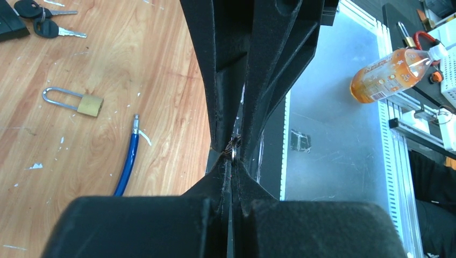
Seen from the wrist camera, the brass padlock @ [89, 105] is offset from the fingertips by 206 millimetres to the left.
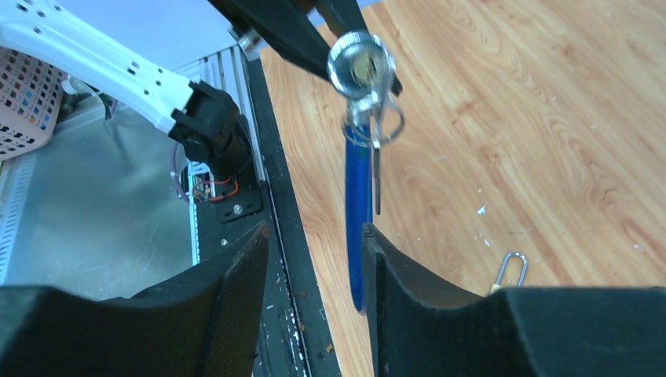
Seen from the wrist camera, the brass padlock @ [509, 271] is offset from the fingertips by 210 millimetres to the right.
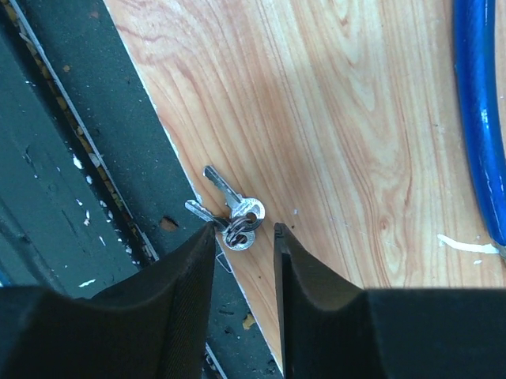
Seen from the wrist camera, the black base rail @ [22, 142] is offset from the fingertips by 92 millimetres to the left.
